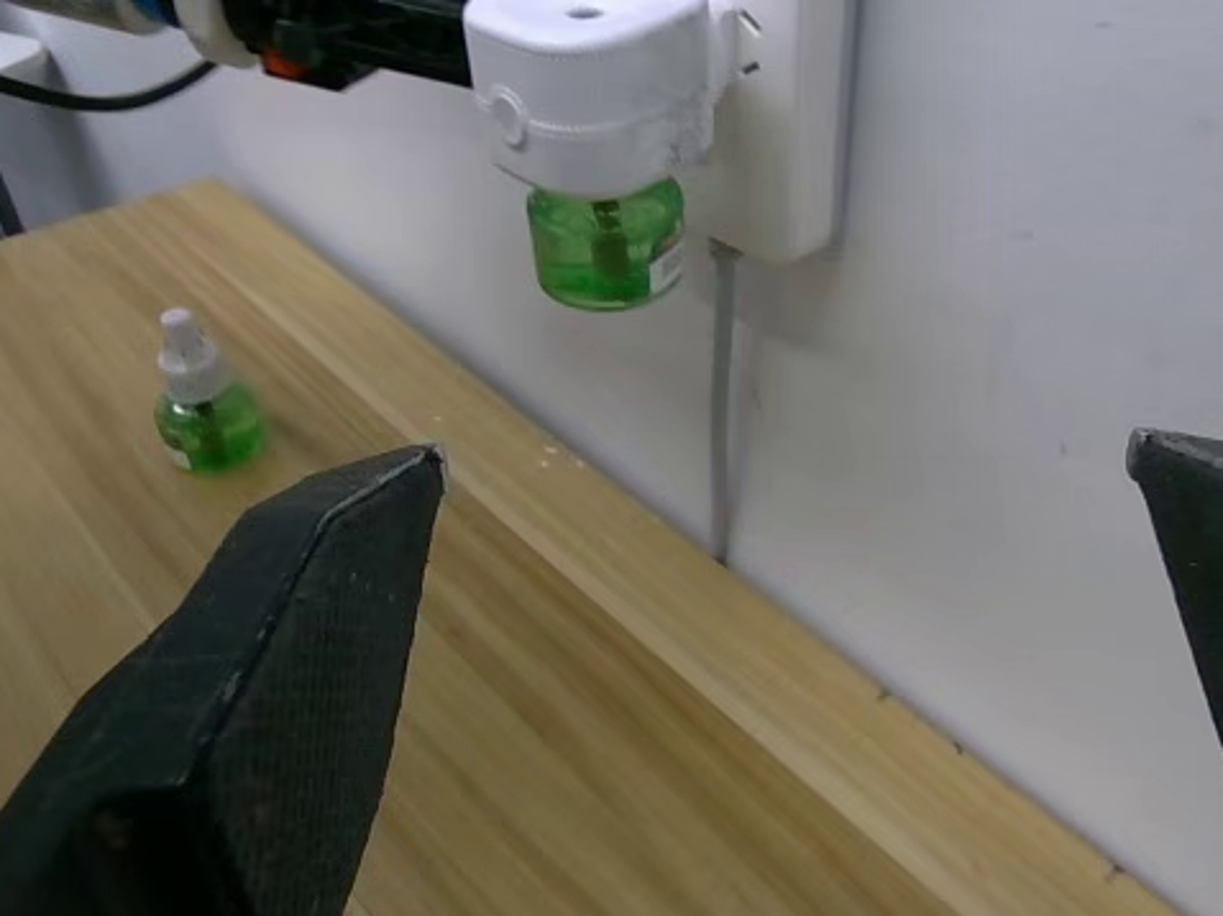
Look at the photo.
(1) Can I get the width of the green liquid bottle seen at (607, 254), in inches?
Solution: 1.5 in
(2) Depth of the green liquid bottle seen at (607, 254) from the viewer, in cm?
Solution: 25.6 cm
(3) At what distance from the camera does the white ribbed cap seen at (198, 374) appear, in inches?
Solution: 17.4 in
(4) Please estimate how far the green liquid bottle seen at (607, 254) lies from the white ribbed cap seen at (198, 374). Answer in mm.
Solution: 276 mm
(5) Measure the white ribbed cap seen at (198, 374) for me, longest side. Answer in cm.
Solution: 4.3 cm
